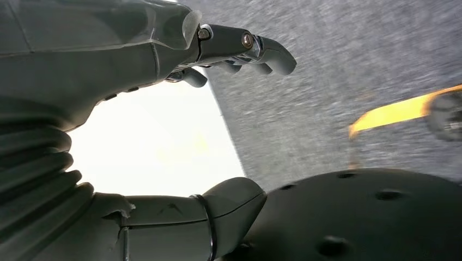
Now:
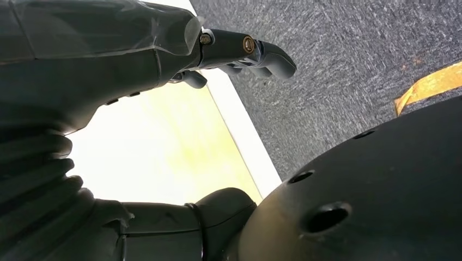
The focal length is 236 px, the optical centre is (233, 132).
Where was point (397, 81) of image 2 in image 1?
[351, 109]
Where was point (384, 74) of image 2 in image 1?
[341, 102]
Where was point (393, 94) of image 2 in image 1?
[348, 120]
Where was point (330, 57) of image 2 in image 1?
[299, 79]
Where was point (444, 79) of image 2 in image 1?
[387, 114]
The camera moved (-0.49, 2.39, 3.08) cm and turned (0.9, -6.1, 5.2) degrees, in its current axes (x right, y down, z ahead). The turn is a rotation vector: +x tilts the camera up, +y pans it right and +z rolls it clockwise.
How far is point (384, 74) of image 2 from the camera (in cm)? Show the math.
Same point in image 1: (341, 102)
Lens distortion: small
Corrected for the turn = (341, 102) rotated by (-0.9, 6.1, -5.2) degrees = (369, 93)
Disparity in y = 93 - 74 = 19 px
Pixels from centre = 93 - 132 = -39 px
Depth = (focal length × move down - pixels from centre × move ahead) / disparity = (236 × 2.39 - (-39) × 3.08) / 19 = (564.04 - (-120.12)) / 19 = 684.16 / 19 = 36.0 cm
